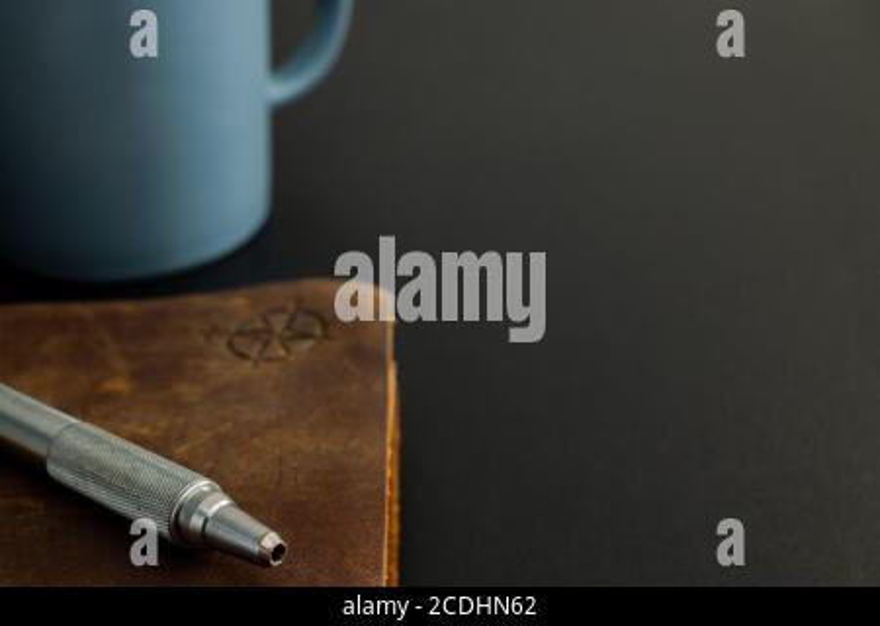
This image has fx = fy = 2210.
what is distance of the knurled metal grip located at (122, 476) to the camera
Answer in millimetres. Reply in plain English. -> The knurled metal grip located at (122, 476) sits about 350 mm away.
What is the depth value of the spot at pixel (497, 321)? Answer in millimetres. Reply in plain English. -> Depth: 421 mm.
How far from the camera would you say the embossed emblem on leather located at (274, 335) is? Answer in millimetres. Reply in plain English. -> I'd say 400 mm.
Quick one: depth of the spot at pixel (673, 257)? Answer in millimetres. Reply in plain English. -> It's 445 mm away.
